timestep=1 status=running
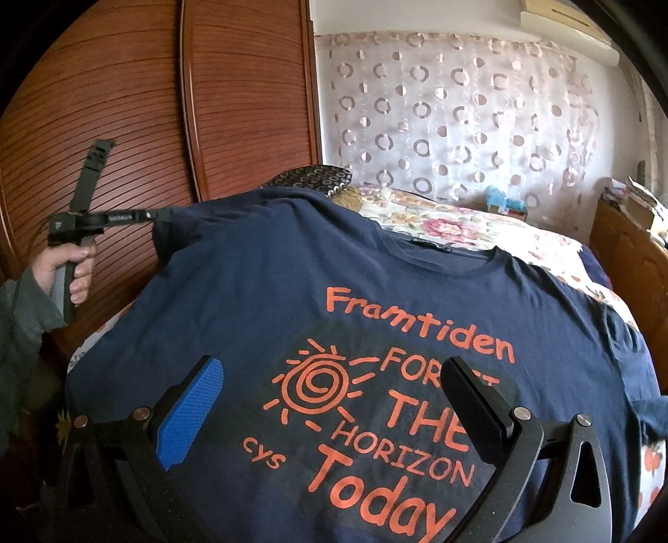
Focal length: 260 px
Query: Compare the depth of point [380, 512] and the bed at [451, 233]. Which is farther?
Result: The bed at [451, 233]
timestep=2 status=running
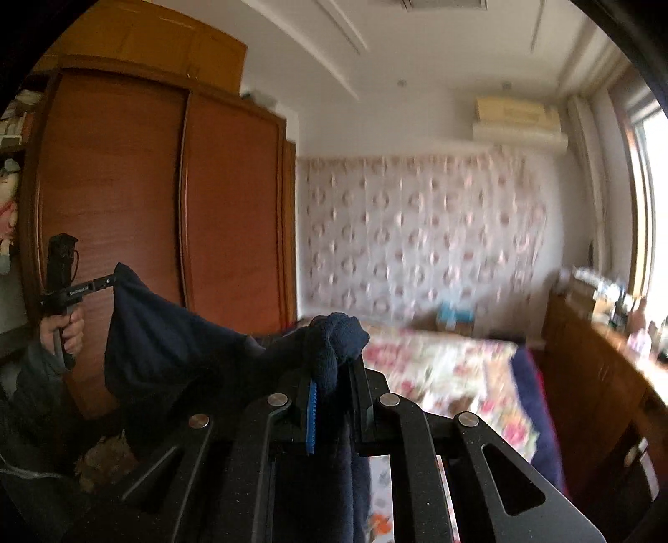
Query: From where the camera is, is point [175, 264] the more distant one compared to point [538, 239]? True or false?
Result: False
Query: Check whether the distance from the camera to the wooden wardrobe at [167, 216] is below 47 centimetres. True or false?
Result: False
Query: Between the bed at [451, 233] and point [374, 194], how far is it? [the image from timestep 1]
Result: 53 centimetres
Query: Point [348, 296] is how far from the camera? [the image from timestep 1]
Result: 31 centimetres
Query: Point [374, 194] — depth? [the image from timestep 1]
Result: 135 centimetres
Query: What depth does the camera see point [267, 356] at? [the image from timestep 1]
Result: 25 centimetres
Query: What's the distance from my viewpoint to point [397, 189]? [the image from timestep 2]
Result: 210 centimetres
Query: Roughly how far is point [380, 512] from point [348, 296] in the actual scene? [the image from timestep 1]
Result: 23 centimetres
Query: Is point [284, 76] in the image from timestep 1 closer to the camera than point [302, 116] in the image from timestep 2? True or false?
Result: True
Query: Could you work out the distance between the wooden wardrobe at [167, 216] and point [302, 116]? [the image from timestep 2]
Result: 208 centimetres
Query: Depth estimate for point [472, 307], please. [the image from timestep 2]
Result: 204 centimetres
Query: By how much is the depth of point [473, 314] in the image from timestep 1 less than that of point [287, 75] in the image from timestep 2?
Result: 142 centimetres
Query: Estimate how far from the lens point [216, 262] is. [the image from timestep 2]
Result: 120 centimetres
